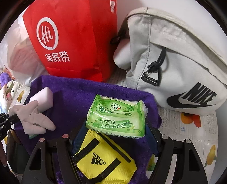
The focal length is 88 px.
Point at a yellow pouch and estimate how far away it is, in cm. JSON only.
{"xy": [105, 158], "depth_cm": 10.8}
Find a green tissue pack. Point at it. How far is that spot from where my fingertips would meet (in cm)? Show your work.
Where the fingertips would meet: pixel (116, 120), depth ≈ 12.9 cm
Green tissue pack: pixel (116, 117), depth ≈ 10.3 cm
Ahead = object depth - fingertip depth = 10.3 - 12.9 = -2.6 cm
Right of the fingertips ≈ 0.0 cm
Down from the fingertips ≈ -1.1 cm
Distance = sqrt(ahead^2 + right^2 + down^2) = sqrt((-2.6)^2 + 0.0^2 + (-1.1)^2) = 2.8 cm
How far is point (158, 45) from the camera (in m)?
0.102
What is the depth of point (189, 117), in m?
0.158
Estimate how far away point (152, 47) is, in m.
0.110
